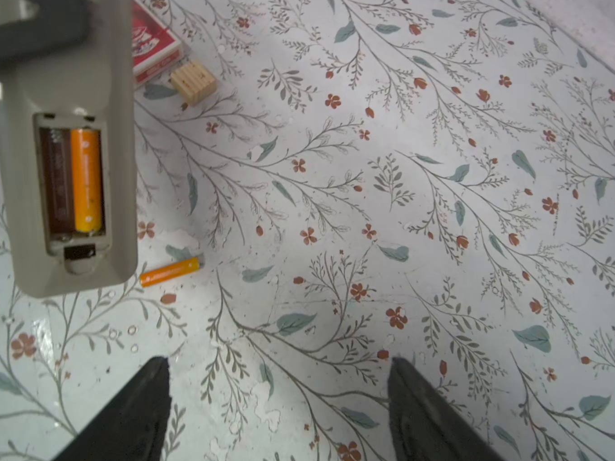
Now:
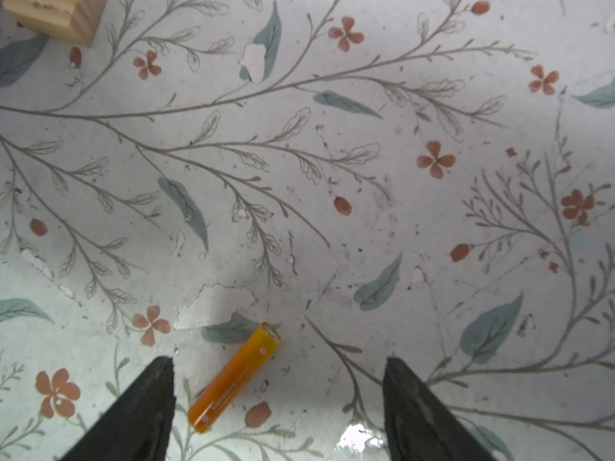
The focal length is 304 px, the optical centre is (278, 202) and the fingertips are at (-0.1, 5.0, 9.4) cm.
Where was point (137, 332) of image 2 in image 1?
[138, 229]
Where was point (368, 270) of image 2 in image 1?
[255, 264]
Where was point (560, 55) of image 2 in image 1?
[380, 226]
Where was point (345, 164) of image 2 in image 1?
[270, 214]
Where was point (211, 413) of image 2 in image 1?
[148, 282]
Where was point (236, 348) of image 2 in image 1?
[177, 261]
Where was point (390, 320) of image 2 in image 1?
[252, 291]
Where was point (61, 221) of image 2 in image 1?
[135, 163]
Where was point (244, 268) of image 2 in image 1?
[202, 231]
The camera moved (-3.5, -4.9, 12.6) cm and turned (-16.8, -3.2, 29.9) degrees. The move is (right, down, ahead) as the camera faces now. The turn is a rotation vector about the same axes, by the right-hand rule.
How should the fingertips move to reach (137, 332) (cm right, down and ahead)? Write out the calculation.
Match in image 1: (138, 229)
Lens distortion: small
Without the rotation = (138, 229) rotated by (16.8, 3.2, -29.9) degrees = (168, 204)
Shift in y = 204 - 332 = -128 px
Pixels from centre = 204 - 202 = 2 px
Depth = (focal length * move down - pixels from centre * move ahead) / shift = (304 * (-4.9) - 2 * 12.6) / (-128) = (-1489.6 - 25.2) / (-128) = -1514.8 / (-128) = 11.8 cm
Right of the camera ≈ -5.5 cm
Down from the camera ≈ 4.8 cm
Offset = (right, down, depth) - fingertips = (-5.5, 4.8, 11.8) - (-0.1, 5.0, 9.4) = (-5.4, -0.2, 2.4) cm
Would the fingertips close on that exact spot? no
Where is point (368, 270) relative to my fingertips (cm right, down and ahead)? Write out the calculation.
Match in image 1: (255, 264)
Lens distortion: small
Without the rotation = (255, 264) rotated by (16.8, 3.2, -29.9) degrees = (282, 177)
Shift in y = 177 - 270 = -93 px
Pixels from centre = 177 - 202 = -25 px
Depth = (focal length * move down - pixels from centre * move ahead) / shift = (304 * (-4.9) - (-25) * 12.6) / (-93) = (-1489.6 - (-315)) / (-93) = -1174.6 / (-93) = 12.6 cm
Right of the camera = (x - centre x) * depth / focal length = (368 - 278) * 12.6 / 304 = 3.7 cm
Down from the camera = (y - centre y) * depth / focal length = (270 - 202) * 12.6 / 304 = 2.8 cm
Offset = (right, down, depth) - fingertips = (3.7, 2.8, 12.6) - (-0.1, 5.0, 9.4) = (3.8, -2.2, 3.2) cm
Would the fingertips close on that exact spot? no
